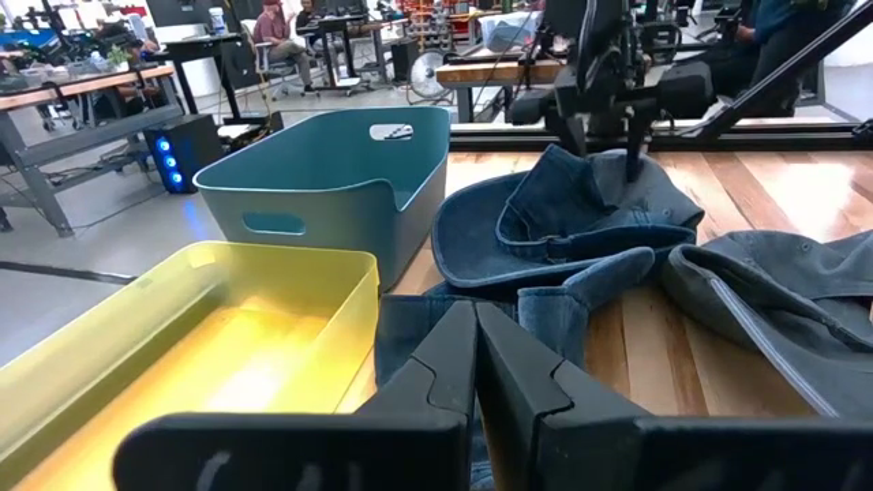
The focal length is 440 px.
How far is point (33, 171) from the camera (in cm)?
284.0
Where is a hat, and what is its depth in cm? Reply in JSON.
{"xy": [532, 224], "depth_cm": 43.6}
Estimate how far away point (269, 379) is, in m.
0.336
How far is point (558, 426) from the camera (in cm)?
5.5
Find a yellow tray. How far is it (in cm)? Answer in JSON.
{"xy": [235, 334], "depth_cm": 38.6}
